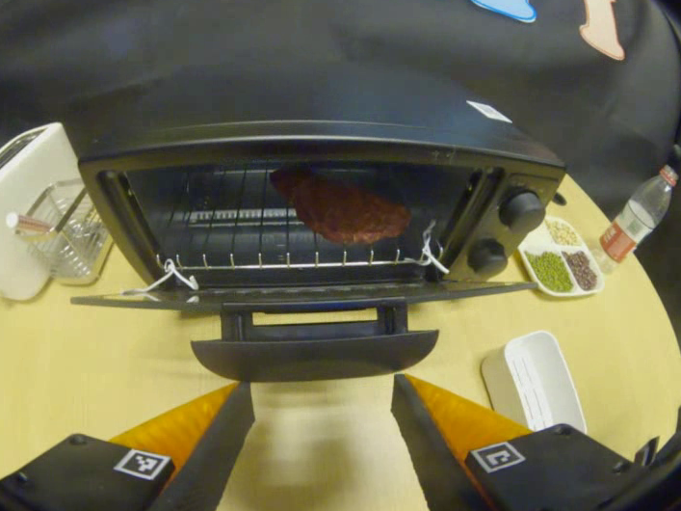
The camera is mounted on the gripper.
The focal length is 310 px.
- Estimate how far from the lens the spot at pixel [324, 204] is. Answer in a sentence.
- The distance between the lens and the spot at pixel [324, 204] is 0.260 m.
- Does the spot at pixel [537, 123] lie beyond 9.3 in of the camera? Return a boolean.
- True
